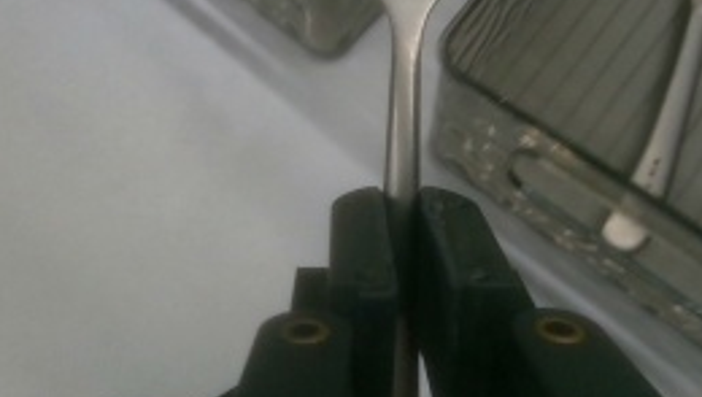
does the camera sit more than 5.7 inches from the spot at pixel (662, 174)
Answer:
Yes
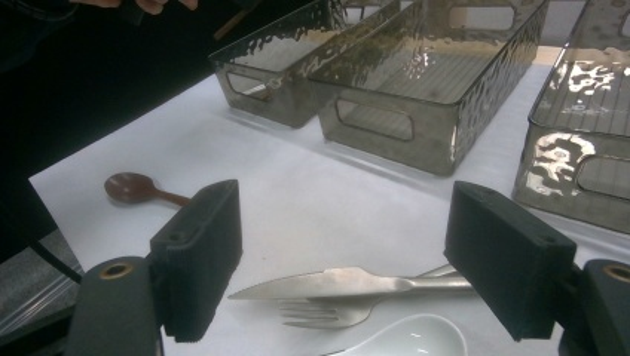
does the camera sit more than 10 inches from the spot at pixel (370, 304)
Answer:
No
